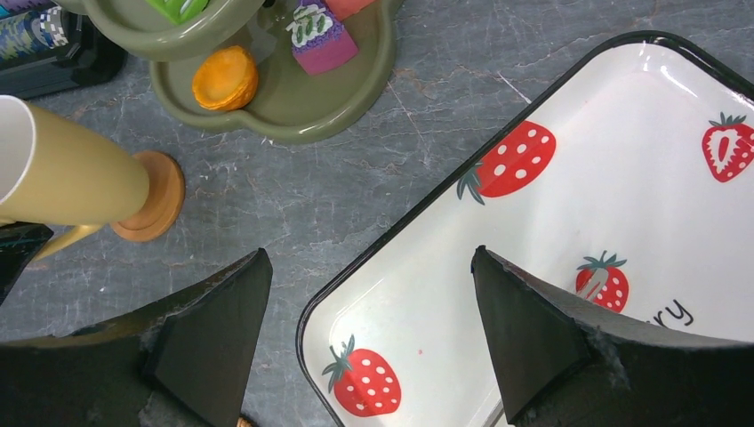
Q: Which side should I shove the strawberry tray at <600, 193> from, left or right, so it slides out of the frame across the closer side edge?
A: left
Q: To bring the yellow mug at <74, 182> and the gripper together by moving only the yellow mug at <74, 182>, which way should it go in the camera view: right or left?
A: right
